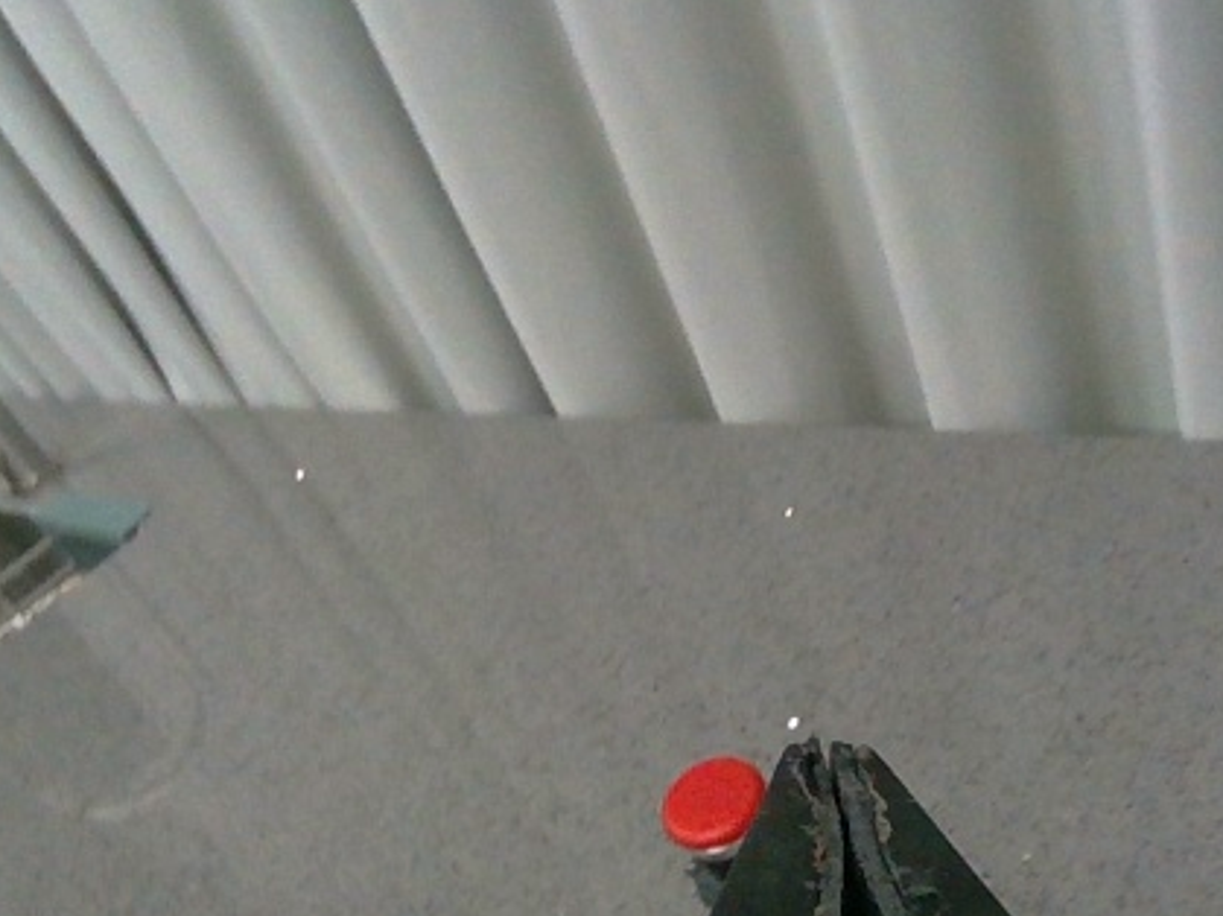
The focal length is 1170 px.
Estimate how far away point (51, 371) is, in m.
1.31
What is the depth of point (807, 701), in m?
0.53
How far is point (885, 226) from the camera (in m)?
0.59
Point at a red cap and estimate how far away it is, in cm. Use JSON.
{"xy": [707, 809], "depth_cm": 39.1}
